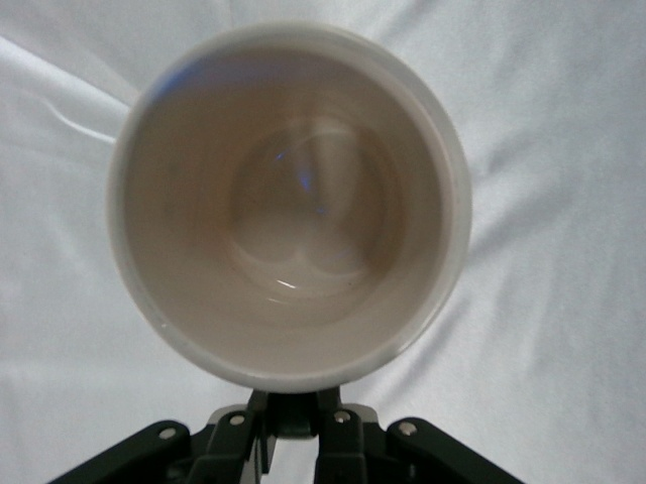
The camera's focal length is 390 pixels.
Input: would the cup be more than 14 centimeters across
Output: no
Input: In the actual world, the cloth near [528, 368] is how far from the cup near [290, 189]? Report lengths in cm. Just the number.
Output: 19.6
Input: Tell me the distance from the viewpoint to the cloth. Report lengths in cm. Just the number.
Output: 25.2
